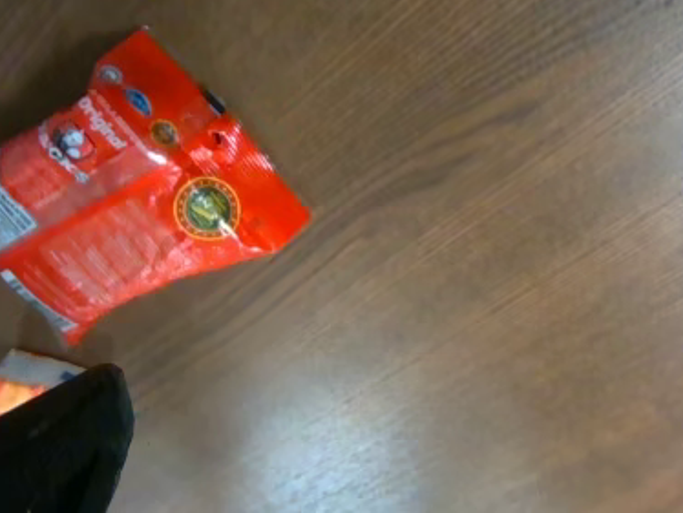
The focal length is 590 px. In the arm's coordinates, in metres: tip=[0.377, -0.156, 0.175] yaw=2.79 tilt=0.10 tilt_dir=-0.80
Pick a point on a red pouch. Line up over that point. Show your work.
Red pouch: at (132, 196)
Spot straight below the gripper: (450, 106)
Gap right in the picture: about -0.135 m
Gap up in the picture: about -0.033 m
Picture right, in the arm's axes = (cos(yaw), sin(yaw)) = (cos(2.79), sin(2.79)) = (-0.939, 0.344)
Picture up, in the arm's axes = (-sin(yaw), cos(yaw)) = (-0.344, -0.939)
Move = gap right * picture right + gap up * picture up = -0.135 * (-0.939, 0.344) + (-0.033) * (-0.344, -0.939) = (0.138, -0.015) m
Goal = tip + move = (0.377, -0.156) + (0.138, -0.015) = (0.515, -0.171) m
Length of the move = sqrt(0.138^2 + (-0.015)^2) = 0.139 m
Already lined up (within 0.02 m)? 0.139 >= 0.02, so no
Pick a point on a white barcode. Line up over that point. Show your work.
White barcode: at (46, 311)
Spot straight below the gripper: (450, 106)
Gap right in the picture: about -0.195 m
Gap up in the picture: about -0.099 m
Picture right, in the arm's axes = (cos(yaw), sin(yaw)) = (cos(2.79), sin(2.79)) = (-0.939, 0.344)
Picture up, in the arm's axes = (-sin(yaw), cos(yaw)) = (-0.344, -0.939)
Move = gap right * picture right + gap up * picture up = -0.195 * (-0.939, 0.344) + (-0.099) * (-0.344, -0.939) = (0.217, 0.026) m
Goal = tip + move = (0.377, -0.156) + (0.217, 0.026) = (0.594, -0.130) m
Length of the move = sqrt(0.217^2 + 0.026^2) = 0.219 m
Already lined up (within 0.02 m)? 0.219 >= 0.02, so no
